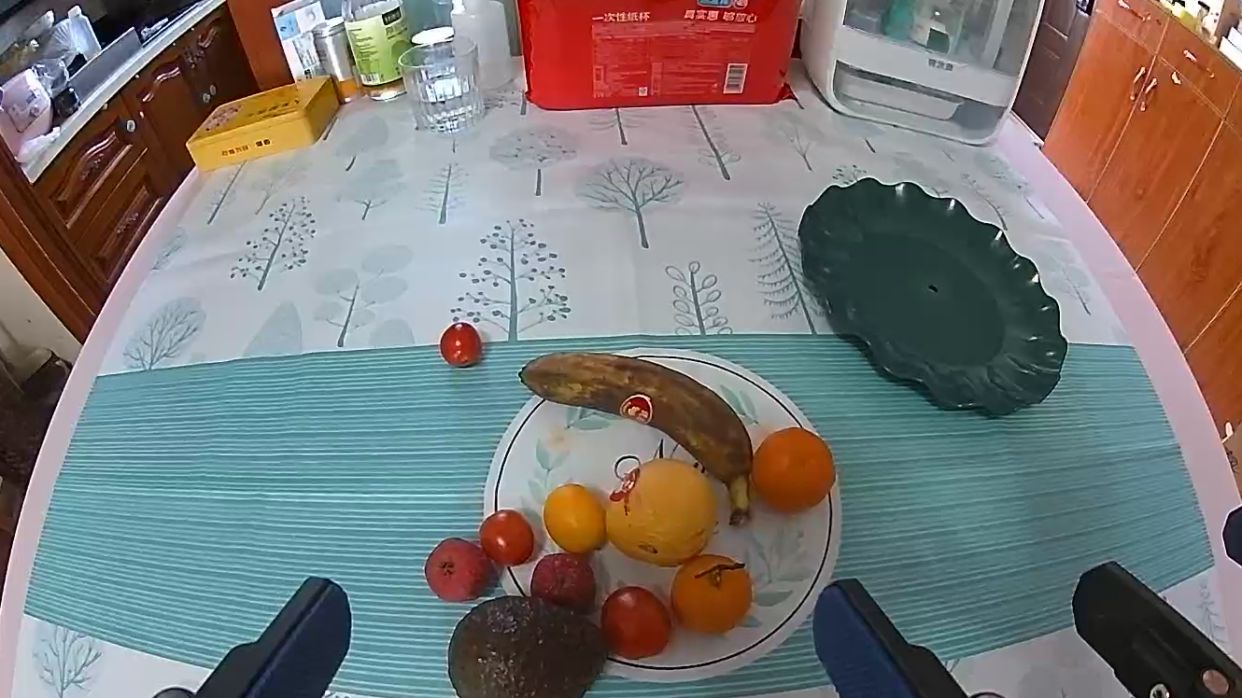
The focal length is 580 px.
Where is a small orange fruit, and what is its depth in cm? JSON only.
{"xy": [794, 459], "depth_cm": 28.7}
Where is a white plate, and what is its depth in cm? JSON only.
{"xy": [550, 446], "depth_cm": 33.9}
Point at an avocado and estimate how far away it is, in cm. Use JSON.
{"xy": [524, 657], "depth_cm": 22.6}
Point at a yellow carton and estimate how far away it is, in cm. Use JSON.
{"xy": [286, 118], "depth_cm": 52.4}
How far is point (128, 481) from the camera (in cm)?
33.9
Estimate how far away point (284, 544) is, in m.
0.31
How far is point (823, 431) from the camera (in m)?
0.33
